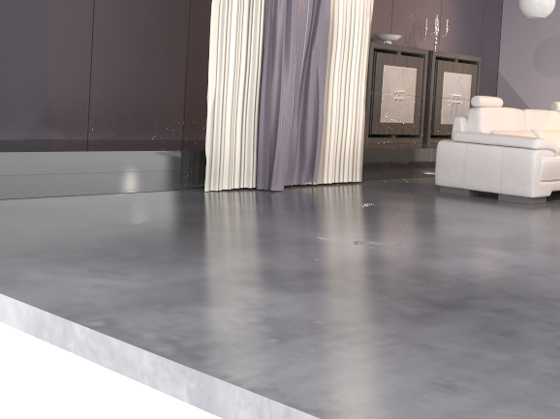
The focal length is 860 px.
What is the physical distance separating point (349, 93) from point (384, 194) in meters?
1.11

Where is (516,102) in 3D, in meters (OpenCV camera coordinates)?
(3.19, -1.44, 11.38)

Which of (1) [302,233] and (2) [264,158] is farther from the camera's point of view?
(2) [264,158]

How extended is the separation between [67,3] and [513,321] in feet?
15.9

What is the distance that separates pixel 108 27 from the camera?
7.00 metres

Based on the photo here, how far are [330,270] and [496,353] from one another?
123cm

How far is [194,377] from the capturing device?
2.37m

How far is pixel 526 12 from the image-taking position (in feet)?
23.7

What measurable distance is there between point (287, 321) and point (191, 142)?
186 inches

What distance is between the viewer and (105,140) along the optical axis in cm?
705

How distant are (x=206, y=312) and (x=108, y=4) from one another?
462cm

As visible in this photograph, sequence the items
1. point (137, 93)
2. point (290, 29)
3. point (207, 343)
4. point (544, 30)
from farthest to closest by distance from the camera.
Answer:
point (544, 30) > point (137, 93) > point (290, 29) > point (207, 343)

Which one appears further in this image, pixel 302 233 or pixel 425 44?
pixel 425 44

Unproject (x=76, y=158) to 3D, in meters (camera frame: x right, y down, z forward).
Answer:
(-1.37, -0.35, 5.79)

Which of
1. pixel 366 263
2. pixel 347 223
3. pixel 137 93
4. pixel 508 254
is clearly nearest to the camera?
pixel 366 263

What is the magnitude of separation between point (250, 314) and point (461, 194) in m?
4.59

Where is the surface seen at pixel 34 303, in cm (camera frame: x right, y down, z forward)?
(-83, 32, 297)

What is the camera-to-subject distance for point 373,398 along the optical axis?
2216mm

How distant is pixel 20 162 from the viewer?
5.51 metres

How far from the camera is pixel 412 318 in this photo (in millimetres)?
3027

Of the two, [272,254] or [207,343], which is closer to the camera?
[207,343]

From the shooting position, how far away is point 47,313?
287 cm

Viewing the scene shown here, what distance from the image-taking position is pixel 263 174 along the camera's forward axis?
6.70 metres
